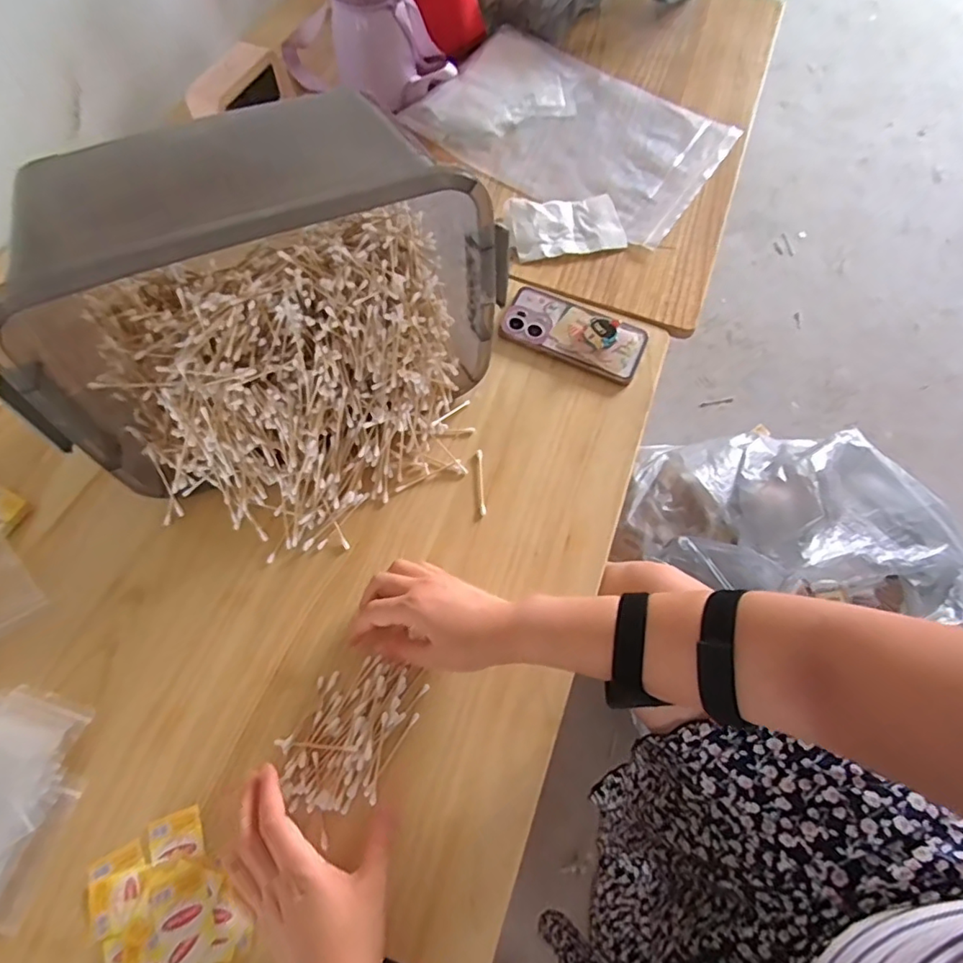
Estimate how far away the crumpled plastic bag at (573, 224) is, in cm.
72.1
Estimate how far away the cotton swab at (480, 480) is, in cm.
58.5
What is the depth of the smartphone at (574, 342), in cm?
65.3
